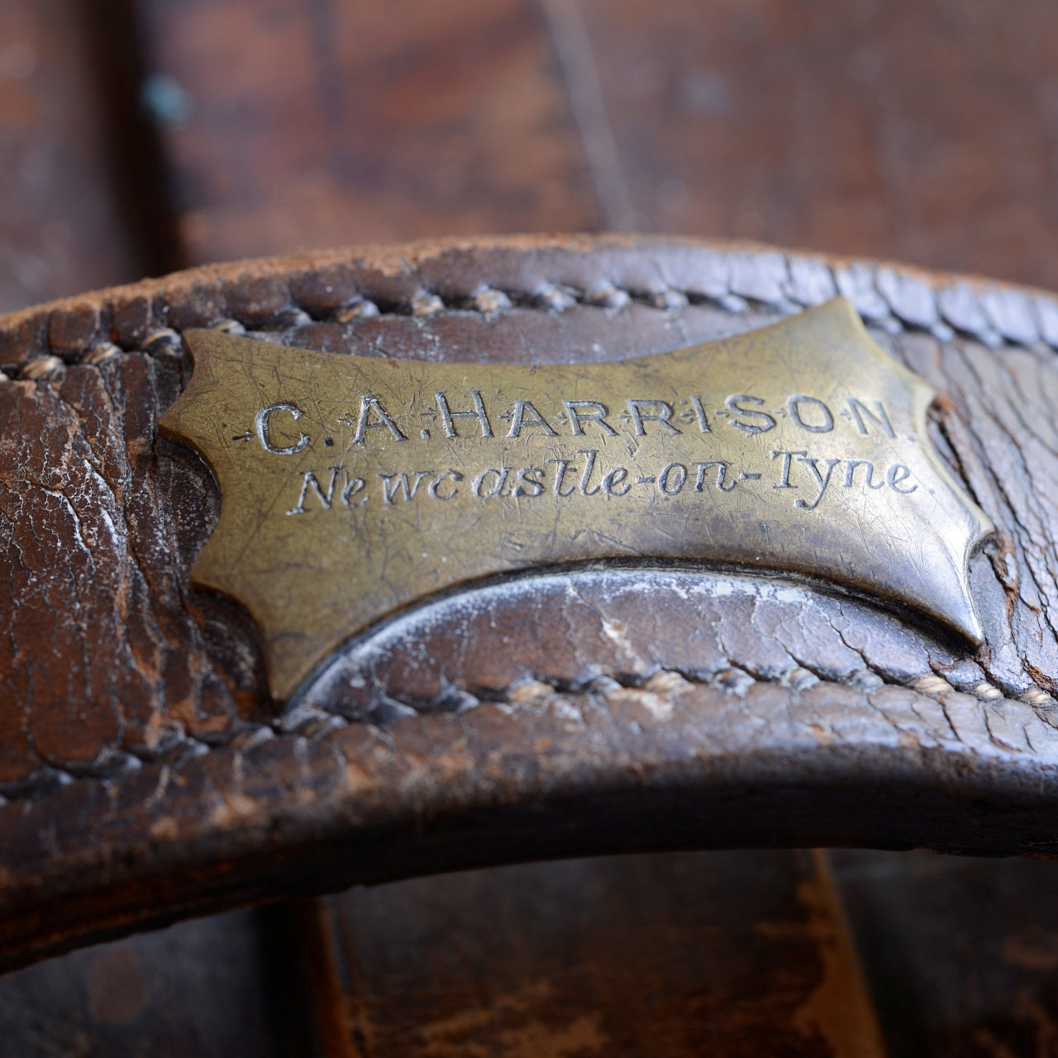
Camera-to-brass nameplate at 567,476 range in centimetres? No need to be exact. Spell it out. Ten centimetres.
